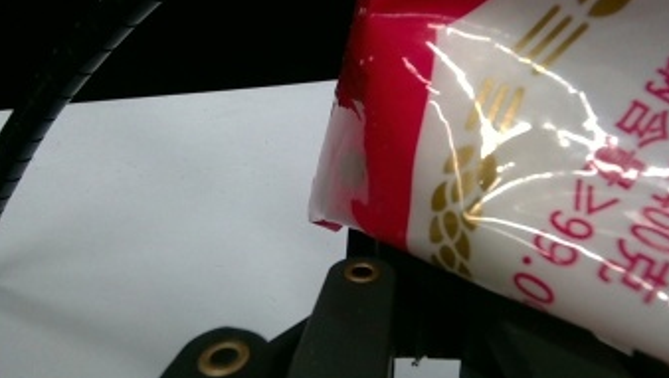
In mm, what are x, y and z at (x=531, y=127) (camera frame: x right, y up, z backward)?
(28, 9, -59)

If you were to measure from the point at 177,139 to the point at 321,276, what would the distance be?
18.3cm

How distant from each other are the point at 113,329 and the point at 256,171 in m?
0.15

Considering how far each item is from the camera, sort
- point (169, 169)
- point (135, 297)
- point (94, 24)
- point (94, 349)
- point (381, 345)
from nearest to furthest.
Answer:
point (381, 345) → point (94, 24) → point (94, 349) → point (135, 297) → point (169, 169)

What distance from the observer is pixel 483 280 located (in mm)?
63

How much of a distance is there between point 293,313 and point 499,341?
176 millimetres

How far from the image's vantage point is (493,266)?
61 mm

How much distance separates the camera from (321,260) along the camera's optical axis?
257 millimetres

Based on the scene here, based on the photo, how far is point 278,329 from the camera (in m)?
0.22

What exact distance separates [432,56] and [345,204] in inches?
1.23

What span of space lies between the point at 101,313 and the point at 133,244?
0.159 feet

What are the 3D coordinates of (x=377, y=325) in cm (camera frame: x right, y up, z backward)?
(0.6, -1.9, -6.0)

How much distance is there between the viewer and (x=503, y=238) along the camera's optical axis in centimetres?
5.9

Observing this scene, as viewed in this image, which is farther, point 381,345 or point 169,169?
point 169,169

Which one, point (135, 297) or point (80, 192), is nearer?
point (135, 297)

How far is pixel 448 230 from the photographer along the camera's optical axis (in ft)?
0.21

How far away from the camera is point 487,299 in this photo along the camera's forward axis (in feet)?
0.22

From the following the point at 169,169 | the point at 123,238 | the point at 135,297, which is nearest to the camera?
the point at 135,297

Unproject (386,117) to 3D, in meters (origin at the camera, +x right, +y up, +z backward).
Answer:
(0.008, 0.011, -0.068)

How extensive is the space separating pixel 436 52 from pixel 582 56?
21 mm

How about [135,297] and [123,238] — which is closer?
[135,297]

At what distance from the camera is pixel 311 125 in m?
0.40

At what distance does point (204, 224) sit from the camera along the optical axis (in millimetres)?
274
